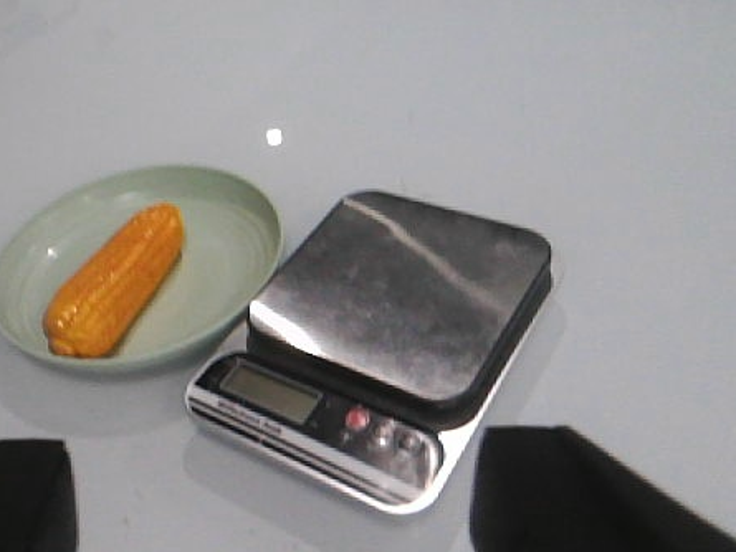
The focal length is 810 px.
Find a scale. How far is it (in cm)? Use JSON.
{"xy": [361, 371], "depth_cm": 41.6}
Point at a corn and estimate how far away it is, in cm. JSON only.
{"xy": [106, 293], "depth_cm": 48.4}
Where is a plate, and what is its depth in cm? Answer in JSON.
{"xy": [232, 248], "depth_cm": 55.6}
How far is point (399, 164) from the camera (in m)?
0.619
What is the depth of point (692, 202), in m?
0.535
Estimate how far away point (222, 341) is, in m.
0.493
